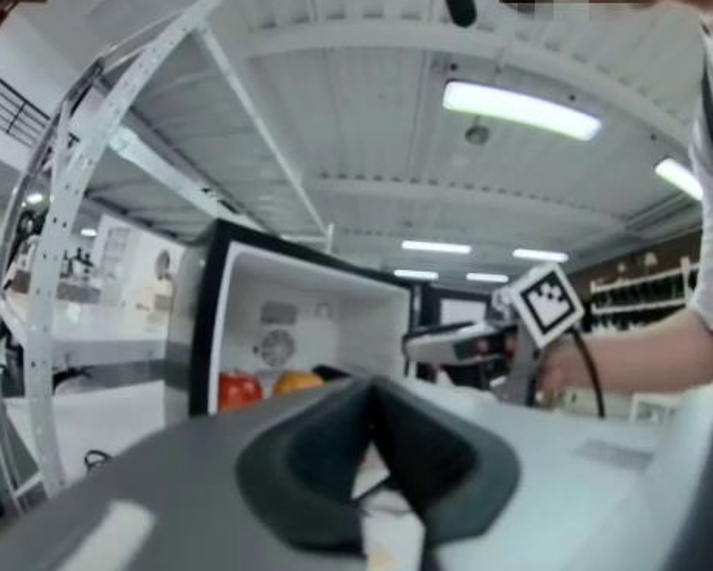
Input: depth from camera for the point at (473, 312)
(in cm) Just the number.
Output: 51.0
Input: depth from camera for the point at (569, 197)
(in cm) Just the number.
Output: 233.7
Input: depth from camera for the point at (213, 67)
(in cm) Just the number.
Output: 47.3
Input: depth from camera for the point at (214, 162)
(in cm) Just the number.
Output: 102.9
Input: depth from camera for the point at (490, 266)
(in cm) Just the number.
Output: 507.6
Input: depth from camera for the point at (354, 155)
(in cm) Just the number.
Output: 235.3
